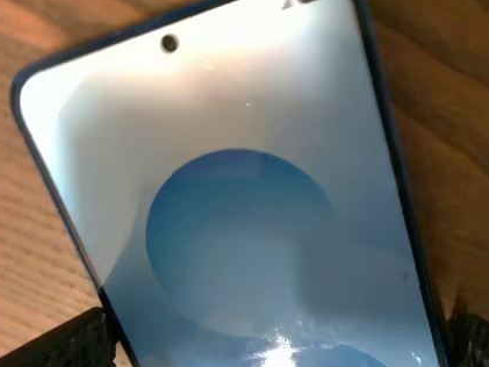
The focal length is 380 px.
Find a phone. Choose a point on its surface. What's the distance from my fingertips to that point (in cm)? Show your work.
Where the fingertips would meet: pixel (282, 331), depth ≈ 9.5 cm
Phone: pixel (207, 128), depth ≈ 8.2 cm
Forward = object depth - fingertip depth = 8.2 - 9.5 = -1.3 cm
Right of the fingertips ≈ -1.6 cm
Down from the fingertips ≈ -4.9 cm
Total distance = √(forward² + right² + down²) = √((-1.3)² + (-1.6)² + (-4.9)²) = 5.3 cm
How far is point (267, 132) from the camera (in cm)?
8.1
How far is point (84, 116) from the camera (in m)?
0.084
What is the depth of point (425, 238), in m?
0.090
